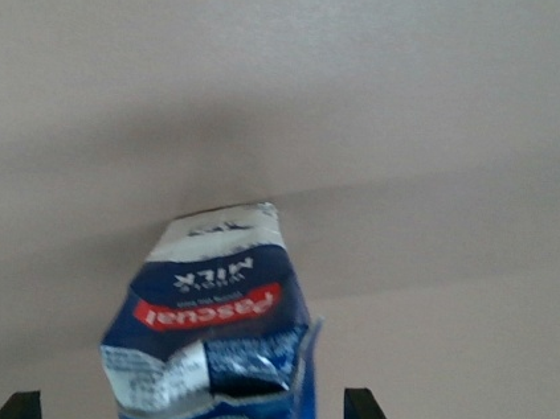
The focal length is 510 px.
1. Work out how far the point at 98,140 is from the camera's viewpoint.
~33.4 cm
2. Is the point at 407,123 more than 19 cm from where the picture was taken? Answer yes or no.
yes
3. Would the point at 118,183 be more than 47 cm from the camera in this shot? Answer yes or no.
no
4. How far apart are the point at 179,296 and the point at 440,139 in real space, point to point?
~22.0 cm
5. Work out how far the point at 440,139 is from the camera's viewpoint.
~34.9 cm
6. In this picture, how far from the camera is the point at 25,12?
~31.0 cm
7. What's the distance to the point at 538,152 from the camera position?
~35.5 cm
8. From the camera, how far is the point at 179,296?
~20.5 cm
